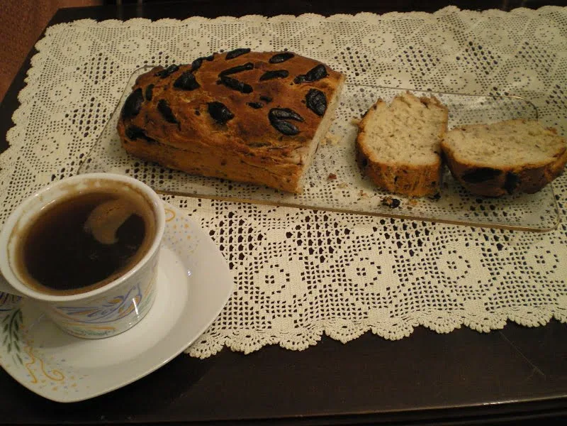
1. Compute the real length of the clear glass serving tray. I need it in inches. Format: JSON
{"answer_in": 13.5}
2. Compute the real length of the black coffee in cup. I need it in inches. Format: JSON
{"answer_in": 3.2}
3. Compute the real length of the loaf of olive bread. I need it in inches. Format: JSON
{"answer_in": 6.1}
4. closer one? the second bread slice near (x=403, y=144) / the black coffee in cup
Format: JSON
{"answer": "black coffee in cup"}
